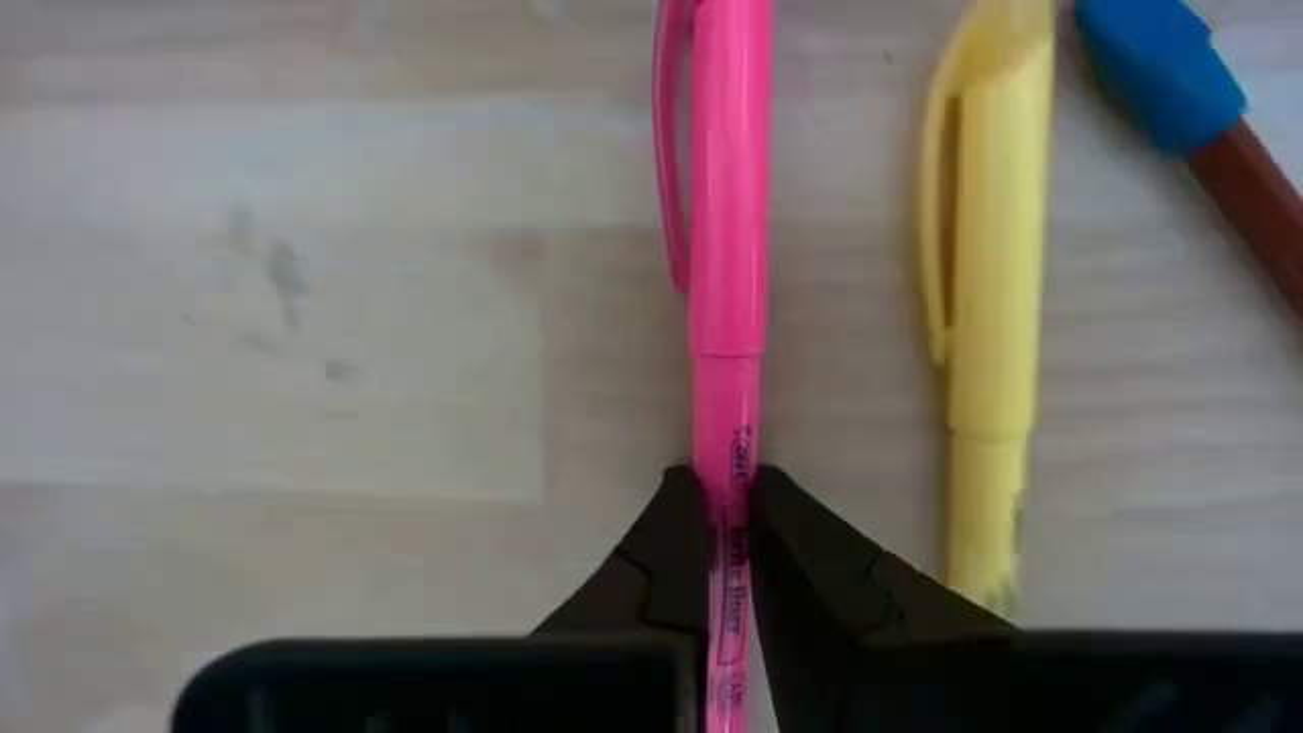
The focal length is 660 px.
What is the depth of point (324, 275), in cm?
10.6
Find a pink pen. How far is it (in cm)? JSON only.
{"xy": [727, 243], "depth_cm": 8.9}
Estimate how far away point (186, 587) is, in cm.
12.0
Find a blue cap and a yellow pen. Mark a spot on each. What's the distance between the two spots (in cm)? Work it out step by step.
Blue cap: pixel (1202, 123), depth ≈ 8.5 cm
Yellow pen: pixel (986, 306), depth ≈ 8.7 cm
Gap across the image ≈ 3.6 cm
Depth gap = 8.7 − 8.5 = 0.2 cm
Total distance = √(gap across the image² + depth gap²) = √(3.6² + 0.2²) = 3.6 cm
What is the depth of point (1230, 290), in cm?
8.9
